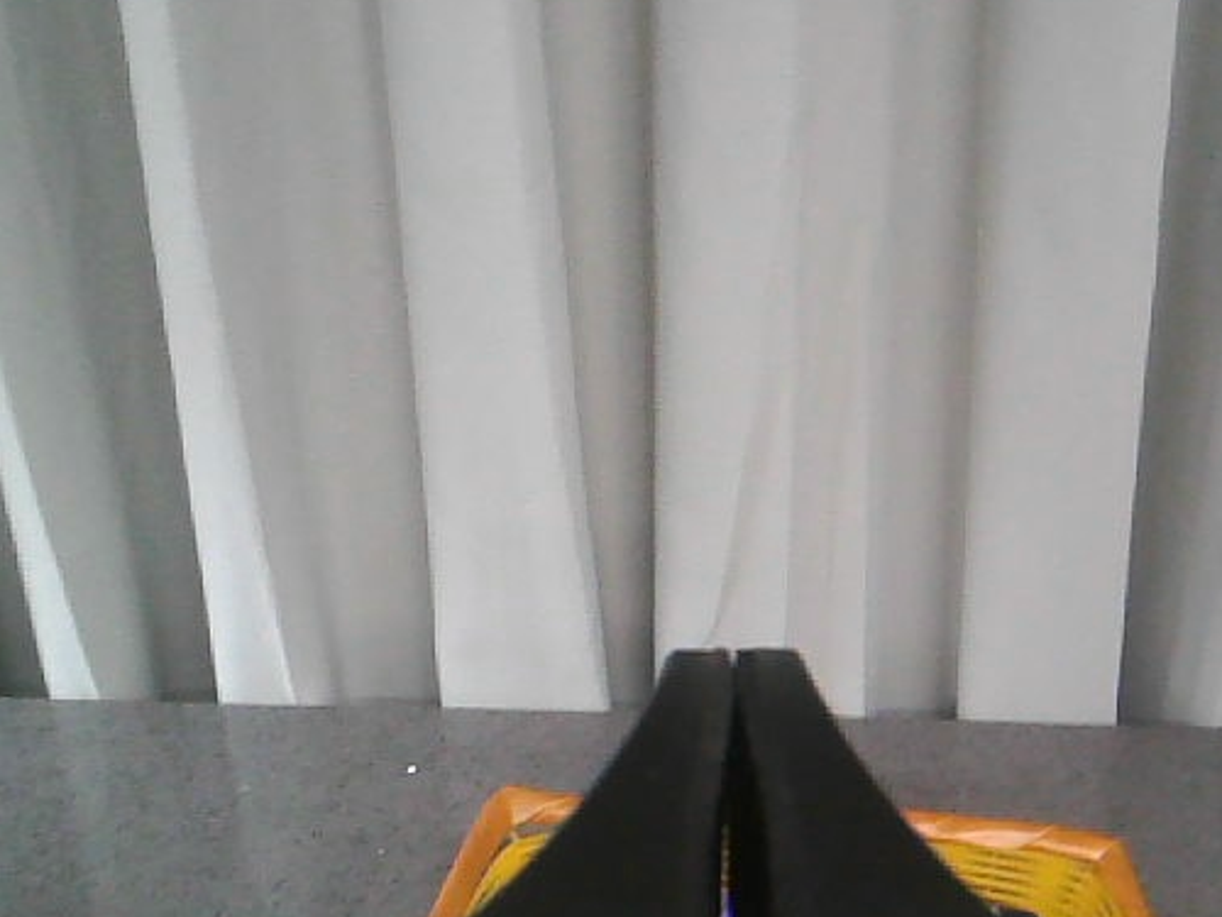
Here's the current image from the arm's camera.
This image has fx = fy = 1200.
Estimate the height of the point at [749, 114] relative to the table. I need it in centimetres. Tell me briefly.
Its height is 35cm.
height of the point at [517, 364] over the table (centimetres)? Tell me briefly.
It's 22cm up.
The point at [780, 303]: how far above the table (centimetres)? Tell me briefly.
Its height is 26cm.
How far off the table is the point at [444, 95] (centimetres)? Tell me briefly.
Its height is 36cm.
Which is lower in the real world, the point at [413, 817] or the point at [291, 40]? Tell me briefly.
It's the point at [413, 817].
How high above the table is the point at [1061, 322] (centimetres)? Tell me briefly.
Its height is 25cm.
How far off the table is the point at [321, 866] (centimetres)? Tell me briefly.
Its height is 0cm.
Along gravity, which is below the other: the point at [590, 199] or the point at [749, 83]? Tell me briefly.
The point at [590, 199] is lower.
